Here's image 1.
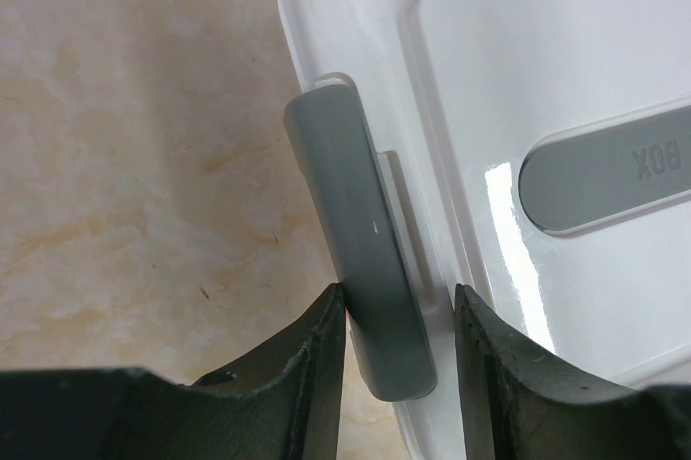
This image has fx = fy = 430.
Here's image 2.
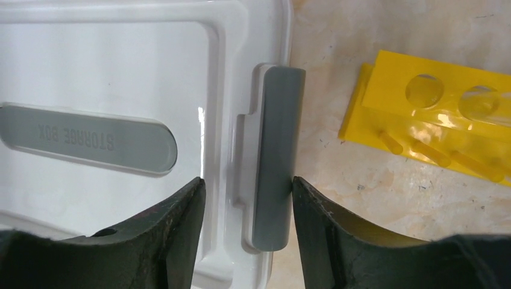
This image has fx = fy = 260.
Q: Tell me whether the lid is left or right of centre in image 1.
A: right
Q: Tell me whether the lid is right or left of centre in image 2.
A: left
